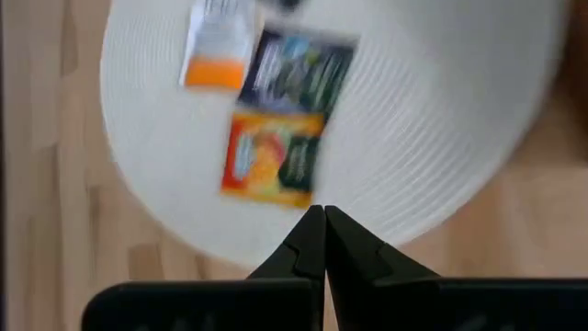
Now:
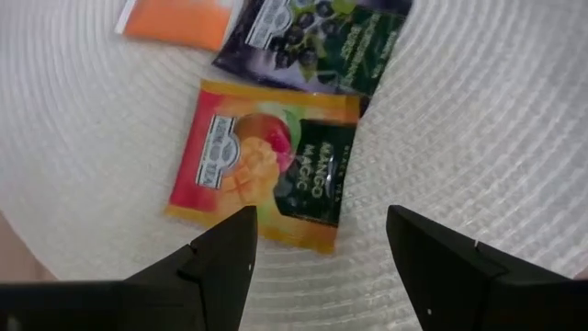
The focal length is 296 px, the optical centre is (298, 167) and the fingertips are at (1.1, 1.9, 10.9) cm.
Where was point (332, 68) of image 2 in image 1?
[306, 97]
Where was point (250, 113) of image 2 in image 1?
[260, 130]
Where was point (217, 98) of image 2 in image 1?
[241, 122]
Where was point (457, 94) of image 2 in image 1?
[382, 111]
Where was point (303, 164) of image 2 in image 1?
[291, 160]
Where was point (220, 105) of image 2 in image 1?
[243, 126]
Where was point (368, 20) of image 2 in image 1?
[327, 64]
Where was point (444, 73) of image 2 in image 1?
[374, 98]
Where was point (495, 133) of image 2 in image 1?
[404, 135]
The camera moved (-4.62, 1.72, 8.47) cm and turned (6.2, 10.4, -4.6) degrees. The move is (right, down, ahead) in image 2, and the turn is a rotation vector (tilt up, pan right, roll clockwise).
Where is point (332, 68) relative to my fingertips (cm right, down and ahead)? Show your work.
Match in image 1: (306, 97)
Lens distortion: small
With the camera's turn undone = (306, 97) rotated by (-6.2, -10.4, 4.6) degrees = (257, 128)
Disparity in x = 257 − 332 = -75 px
Pixels from centre = 257 − 298 = -41 px
Depth = (focal length × move right − pixels from centre × move ahead) ÷ disparity = (296 × (-4.62) − (-41) × 8.47) ÷ (-75) = (-1367.52 − (-347.27)) ÷ (-75) = -1020.25 ÷ (-75) = 13.6 cm
Right of the camera = (x − centre x) × depth ÷ focal length = (332 − 298) × 13.6 ÷ 296 = 1.6 cm
Down from the camera = (y − centre y) × depth ÷ focal length = (68 − 167) × 13.6 ÷ 296 = -4.5 cm
Offset = (right, down, depth) − fingertips = (1.6, -4.5, 13.6) − (1.1, 1.9, 10.9) = (0.5, -6.4, 2.7) cm
Is that point where the fingertips would close? no
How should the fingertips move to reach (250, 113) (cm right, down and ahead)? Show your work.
Match in image 1: (260, 130)
Lens distortion: small
With the camera's turn undone = (260, 130) rotated by (-6.2, -10.4, 4.6) degrees = (206, 156)
Disparity in x = 206 − 250 = -44 px
Pixels from centre = 206 − 298 = -92 px
Depth = (focal length × move right − pixels from centre × move ahead) ÷ disparity = (296 × (-4.62) − (-92) × 8.47) ÷ (-44) = (-1367.52 − (-779.24)) ÷ (-44) = -588.28 ÷ (-44) = 13.4 cm
Right of the camera = (x − centre x) × depth ÷ focal length = (250 − 298) × 13.4 ÷ 296 = -2.2 cm
Down from the camera = (y − centre y) × depth ÷ focal length = (113 − 167) × 13.4 ÷ 296 = -2.4 cm
Offset = (right, down, depth) − fingertips = (-2.2, -2.4, 13.4) − (1.1, 1.9, 10.9) = (-3.3, -4.3, 2.5) cm
Is that point where the fingertips would close? no
